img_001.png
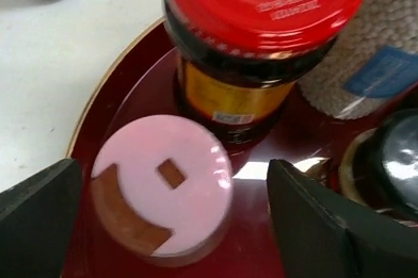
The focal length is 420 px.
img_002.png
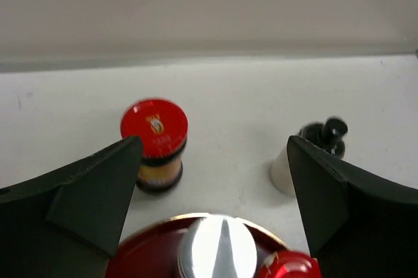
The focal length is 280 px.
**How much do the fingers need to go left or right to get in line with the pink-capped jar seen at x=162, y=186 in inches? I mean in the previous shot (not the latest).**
Left: 0.1 inches.

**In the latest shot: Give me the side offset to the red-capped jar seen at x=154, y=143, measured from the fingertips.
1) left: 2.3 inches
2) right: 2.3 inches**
1

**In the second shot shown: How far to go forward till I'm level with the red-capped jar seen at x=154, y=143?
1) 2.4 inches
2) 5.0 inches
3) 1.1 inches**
1

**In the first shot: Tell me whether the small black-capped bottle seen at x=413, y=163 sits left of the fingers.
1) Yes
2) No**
2

